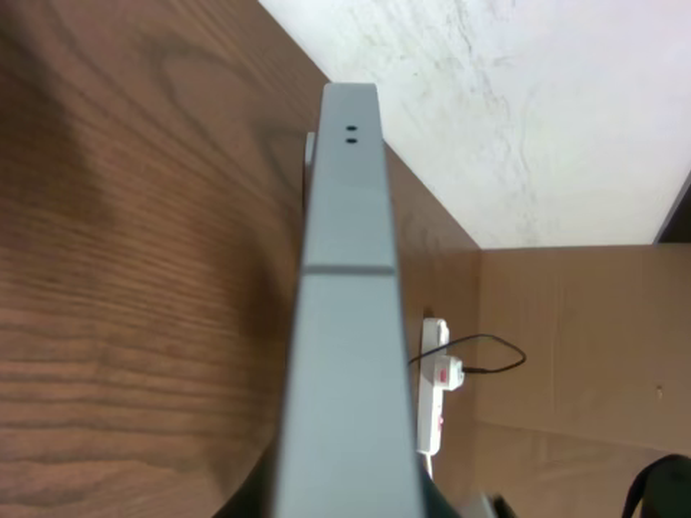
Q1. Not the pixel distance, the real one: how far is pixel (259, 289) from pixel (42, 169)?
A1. Best guess: 184 mm.

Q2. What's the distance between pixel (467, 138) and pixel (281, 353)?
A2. That's roughly 363 mm.

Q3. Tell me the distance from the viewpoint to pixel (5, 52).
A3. 204 mm.

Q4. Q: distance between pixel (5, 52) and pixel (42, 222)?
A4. I get 77 mm.

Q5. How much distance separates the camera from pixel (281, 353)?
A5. It's about 396 mm away.

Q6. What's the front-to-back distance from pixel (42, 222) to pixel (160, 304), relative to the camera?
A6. Around 63 mm, I think.

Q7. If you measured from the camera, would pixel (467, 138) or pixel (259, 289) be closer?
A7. It looks like pixel (259, 289) is nearer.

